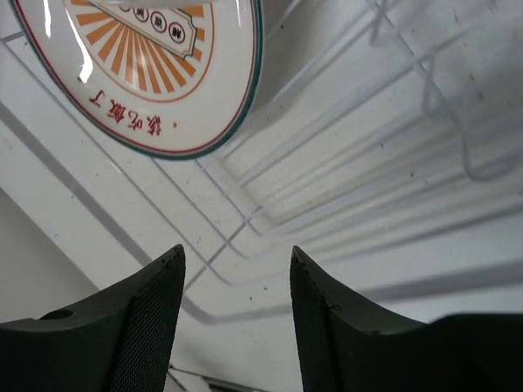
Estimate the distance from the fingertips to the rack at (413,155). [cm]
Answer: 14.3
So if I just push forward from here, do I pass within 4 cm of the plate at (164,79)? (yes/no)
Answer: no
What is the forward (approach-axis) distance from the jaw tips to the plate? [cm]
Answer: 15.1
